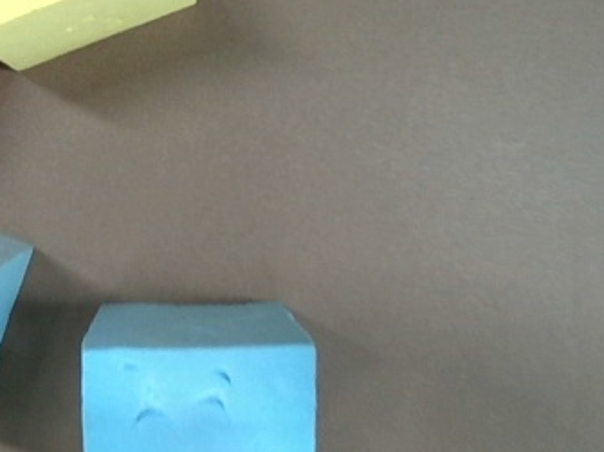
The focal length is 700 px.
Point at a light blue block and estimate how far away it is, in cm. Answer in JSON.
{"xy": [201, 433], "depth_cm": 17.8}
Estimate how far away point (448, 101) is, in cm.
22.7
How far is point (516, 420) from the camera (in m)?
0.246
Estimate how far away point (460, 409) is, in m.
0.245
